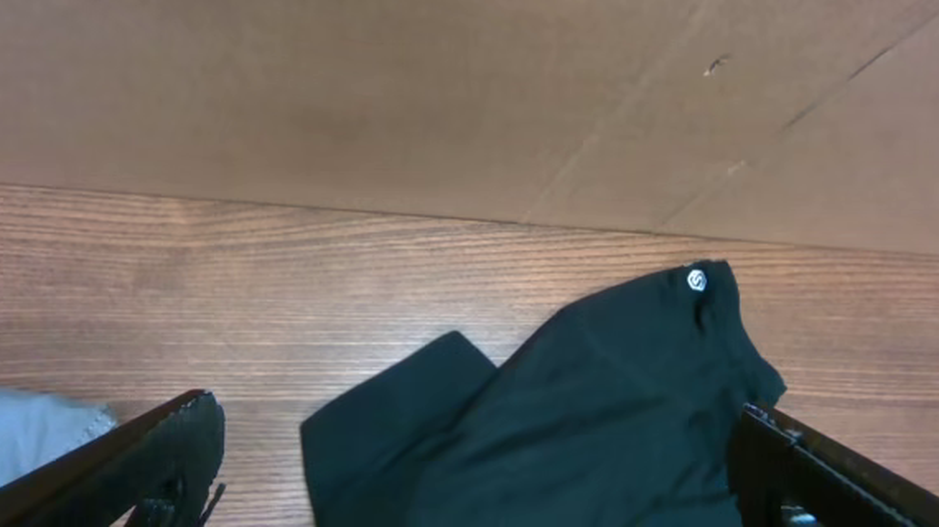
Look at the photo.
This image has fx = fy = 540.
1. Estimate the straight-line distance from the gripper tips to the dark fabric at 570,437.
Looks like 376 millimeters.
